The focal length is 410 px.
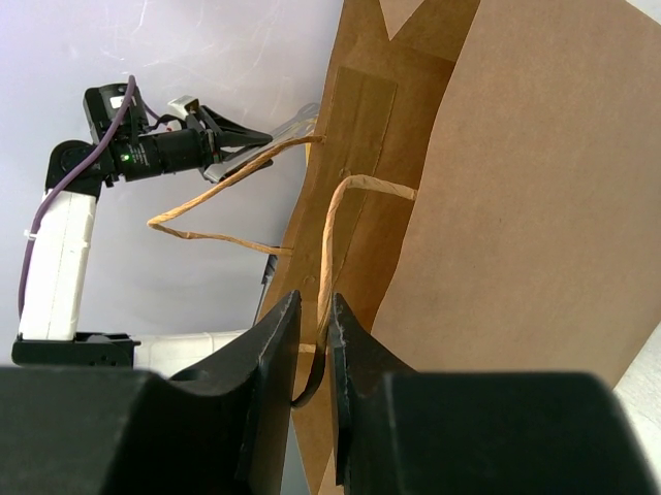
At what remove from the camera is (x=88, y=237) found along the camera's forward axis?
19.49 inches

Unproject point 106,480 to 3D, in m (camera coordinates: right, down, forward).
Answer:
(-0.016, 0.016, 0.029)

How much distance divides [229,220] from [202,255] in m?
0.095

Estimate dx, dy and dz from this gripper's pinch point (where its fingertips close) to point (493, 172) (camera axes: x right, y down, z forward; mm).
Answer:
(75, -51, 20)

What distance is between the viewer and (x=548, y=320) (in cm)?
23.9

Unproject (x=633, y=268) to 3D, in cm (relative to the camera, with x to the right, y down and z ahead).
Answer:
(20.0, 1.0, 26.3)

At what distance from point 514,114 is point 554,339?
0.157 m

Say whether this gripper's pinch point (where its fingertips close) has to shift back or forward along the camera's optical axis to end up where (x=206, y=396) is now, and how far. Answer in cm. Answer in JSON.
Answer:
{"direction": "back", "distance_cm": 10.7}

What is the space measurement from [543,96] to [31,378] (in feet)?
0.619

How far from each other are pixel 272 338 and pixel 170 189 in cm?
71.8

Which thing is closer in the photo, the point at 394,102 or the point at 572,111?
the point at 572,111

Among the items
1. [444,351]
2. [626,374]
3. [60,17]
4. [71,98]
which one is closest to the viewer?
[444,351]

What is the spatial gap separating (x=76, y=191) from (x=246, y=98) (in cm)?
35.7

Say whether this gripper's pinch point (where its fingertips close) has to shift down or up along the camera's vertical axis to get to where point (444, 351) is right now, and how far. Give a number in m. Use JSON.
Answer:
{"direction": "down", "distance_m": 0.033}

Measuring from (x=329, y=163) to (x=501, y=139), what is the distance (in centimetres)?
9.2

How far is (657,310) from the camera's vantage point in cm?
32.3

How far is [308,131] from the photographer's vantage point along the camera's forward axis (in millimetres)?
823

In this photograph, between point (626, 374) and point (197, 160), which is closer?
point (626, 374)

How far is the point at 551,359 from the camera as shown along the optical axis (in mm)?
261

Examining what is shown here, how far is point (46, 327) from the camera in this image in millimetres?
468

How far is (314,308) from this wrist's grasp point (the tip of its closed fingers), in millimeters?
136

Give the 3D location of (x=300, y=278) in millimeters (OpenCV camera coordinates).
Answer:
(-20, 16, 262)

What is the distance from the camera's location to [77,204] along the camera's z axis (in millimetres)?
483

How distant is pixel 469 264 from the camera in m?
0.187

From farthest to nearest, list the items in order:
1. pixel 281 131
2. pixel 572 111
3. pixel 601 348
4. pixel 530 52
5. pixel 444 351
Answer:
pixel 281 131 → pixel 601 348 → pixel 444 351 → pixel 572 111 → pixel 530 52

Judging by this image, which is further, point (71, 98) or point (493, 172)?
point (71, 98)

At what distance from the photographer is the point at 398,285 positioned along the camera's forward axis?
0.177 metres
